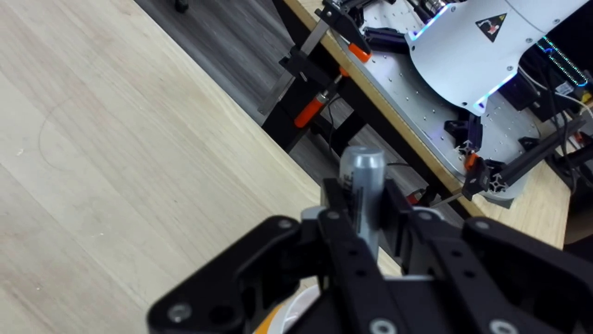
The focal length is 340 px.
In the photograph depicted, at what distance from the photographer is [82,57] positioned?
0.973ft

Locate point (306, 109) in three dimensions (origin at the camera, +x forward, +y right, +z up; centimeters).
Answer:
(62.2, 1.4, 10.7)

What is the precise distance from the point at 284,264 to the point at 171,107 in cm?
24.6

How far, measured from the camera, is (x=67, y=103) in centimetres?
26.9

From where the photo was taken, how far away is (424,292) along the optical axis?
9.2 cm

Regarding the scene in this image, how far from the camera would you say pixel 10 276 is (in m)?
0.20

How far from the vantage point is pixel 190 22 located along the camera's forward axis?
1.73m

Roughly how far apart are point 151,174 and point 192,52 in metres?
1.51

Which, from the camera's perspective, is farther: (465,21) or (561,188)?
(561,188)

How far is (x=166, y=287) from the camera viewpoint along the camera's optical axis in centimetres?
23.6

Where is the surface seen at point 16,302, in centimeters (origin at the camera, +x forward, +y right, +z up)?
(19.5, -16.2, -7.7)

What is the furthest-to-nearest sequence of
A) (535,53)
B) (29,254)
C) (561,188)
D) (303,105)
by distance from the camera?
(535,53) → (561,188) → (303,105) → (29,254)

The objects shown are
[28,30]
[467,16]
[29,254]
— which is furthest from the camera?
[467,16]

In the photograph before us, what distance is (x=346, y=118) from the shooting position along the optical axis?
1.76 metres

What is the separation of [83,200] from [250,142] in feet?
0.49

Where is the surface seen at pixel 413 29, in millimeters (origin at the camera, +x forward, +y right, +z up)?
(677, 229, 276)

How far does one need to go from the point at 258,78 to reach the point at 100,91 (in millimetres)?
1525

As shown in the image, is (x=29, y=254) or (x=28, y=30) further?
(x=28, y=30)

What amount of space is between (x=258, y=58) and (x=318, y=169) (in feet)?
2.35

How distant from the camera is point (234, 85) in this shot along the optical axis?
5.403ft

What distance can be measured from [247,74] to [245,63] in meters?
0.08

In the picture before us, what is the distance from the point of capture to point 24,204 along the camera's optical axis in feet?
0.72

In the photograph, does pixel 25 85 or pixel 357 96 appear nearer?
pixel 25 85
